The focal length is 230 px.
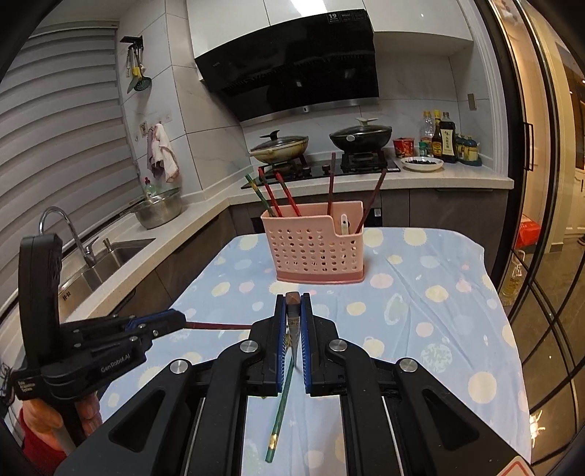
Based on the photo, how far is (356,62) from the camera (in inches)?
32.87

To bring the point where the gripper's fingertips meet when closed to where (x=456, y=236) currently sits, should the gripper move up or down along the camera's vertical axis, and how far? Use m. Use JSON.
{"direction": "up", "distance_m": 0.061}

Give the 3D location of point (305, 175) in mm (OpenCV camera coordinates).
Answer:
(52, -328, 1027)

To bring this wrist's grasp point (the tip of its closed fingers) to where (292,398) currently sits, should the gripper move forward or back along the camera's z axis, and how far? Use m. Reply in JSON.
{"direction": "forward", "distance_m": 0.121}

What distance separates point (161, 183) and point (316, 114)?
1.001 metres

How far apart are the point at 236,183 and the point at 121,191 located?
0.703 m

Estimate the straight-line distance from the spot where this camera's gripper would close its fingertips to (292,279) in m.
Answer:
0.342

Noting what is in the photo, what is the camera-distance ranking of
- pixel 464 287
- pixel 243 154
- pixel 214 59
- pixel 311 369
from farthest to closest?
pixel 243 154 > pixel 214 59 > pixel 464 287 > pixel 311 369

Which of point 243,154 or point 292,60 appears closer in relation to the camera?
point 292,60

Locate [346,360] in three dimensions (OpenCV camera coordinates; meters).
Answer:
(0.018, 0.040, 0.071)

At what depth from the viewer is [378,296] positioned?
1.254ft

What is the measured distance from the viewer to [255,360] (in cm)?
7.5

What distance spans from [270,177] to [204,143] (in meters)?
0.403

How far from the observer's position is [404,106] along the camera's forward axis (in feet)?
3.459

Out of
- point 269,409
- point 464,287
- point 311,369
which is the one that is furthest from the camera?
point 464,287

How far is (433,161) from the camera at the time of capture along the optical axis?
0.844m

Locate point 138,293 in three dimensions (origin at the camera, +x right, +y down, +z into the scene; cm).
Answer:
(-46.8, 14.2, 55.6)

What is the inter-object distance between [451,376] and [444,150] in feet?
3.599

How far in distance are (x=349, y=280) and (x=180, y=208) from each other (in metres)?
0.855

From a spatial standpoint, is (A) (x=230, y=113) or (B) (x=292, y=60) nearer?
(B) (x=292, y=60)

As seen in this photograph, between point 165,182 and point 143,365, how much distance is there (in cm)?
101.5

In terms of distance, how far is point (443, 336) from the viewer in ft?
0.886

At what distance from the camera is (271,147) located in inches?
40.84

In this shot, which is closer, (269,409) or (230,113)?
(269,409)

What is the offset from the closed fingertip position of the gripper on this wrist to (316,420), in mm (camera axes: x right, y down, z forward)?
(27, 177, 87)

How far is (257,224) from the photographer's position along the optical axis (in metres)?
1.067

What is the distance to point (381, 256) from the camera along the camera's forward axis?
48.3 cm
